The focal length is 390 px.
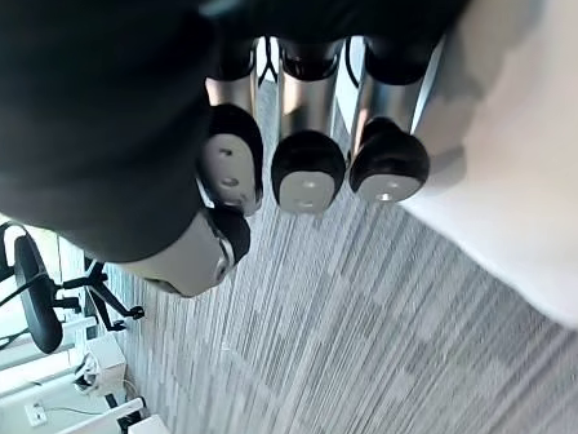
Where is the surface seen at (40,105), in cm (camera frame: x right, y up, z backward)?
(-3.3, 1.5, -5.1)

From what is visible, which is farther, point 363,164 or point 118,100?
point 363,164

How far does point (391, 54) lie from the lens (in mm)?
100

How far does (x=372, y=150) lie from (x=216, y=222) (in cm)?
5.2

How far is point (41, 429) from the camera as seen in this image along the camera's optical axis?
5.555 ft

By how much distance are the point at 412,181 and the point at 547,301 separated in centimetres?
8.9

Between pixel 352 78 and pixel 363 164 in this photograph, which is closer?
pixel 363 164

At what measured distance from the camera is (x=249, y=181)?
119 mm

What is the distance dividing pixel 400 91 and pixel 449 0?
0.81 inches

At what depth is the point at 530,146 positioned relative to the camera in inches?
4.36

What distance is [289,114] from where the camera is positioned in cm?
11.2

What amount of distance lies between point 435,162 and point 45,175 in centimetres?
11.9

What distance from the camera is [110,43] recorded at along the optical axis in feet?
0.169

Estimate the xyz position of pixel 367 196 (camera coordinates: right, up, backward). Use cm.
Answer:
(2.1, 0.5, -10.9)

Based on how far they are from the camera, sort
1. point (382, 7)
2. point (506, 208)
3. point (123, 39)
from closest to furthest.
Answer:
point (123, 39) → point (382, 7) → point (506, 208)

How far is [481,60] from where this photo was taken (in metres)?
0.108

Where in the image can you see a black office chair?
[34, 295]

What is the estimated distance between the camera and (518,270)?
0.469ft
